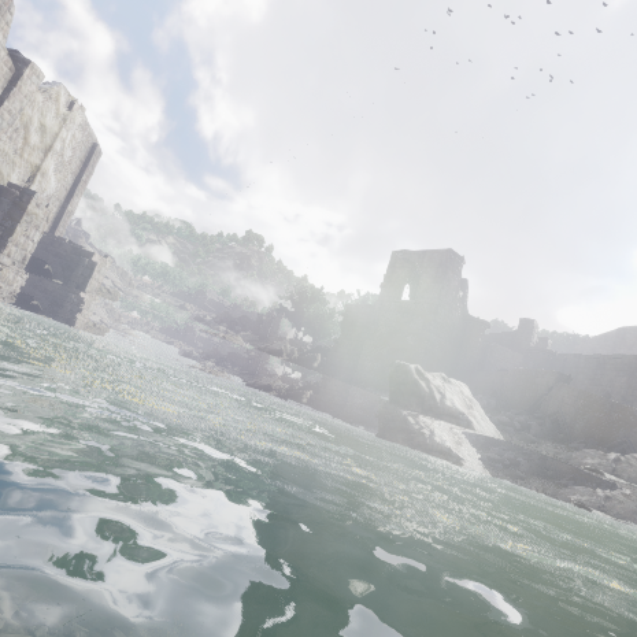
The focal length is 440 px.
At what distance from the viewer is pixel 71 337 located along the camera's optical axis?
707 centimetres

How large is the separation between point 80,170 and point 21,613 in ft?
102

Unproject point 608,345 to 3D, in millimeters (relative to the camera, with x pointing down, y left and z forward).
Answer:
(3864, -42075, 60684)

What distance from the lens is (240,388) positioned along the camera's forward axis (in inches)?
919

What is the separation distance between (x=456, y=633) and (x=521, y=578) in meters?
3.34

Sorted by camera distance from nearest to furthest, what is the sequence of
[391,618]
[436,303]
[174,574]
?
[174,574]
[391,618]
[436,303]

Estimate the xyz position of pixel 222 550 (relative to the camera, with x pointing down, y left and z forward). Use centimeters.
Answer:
(205, 83, 420)

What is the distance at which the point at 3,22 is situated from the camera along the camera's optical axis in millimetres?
17103

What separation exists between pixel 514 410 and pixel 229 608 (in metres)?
23.4

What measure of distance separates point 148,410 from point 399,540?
5.17 meters

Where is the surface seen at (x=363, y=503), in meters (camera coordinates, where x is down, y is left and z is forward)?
(3.46, -0.90, 8.57)

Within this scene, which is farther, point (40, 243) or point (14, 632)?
point (40, 243)

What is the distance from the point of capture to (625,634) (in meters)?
5.86

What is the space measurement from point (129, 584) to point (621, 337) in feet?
238

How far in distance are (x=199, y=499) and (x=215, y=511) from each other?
28 centimetres

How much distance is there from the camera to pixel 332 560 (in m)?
5.10

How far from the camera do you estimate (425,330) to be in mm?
30985

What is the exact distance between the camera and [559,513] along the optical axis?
11.2m

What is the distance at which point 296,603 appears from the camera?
3.74 m

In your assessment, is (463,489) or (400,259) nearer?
(463,489)

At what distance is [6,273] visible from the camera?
18438 millimetres

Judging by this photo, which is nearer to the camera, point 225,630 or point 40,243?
point 225,630

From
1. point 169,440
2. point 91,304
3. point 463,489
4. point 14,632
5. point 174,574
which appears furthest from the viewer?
point 91,304
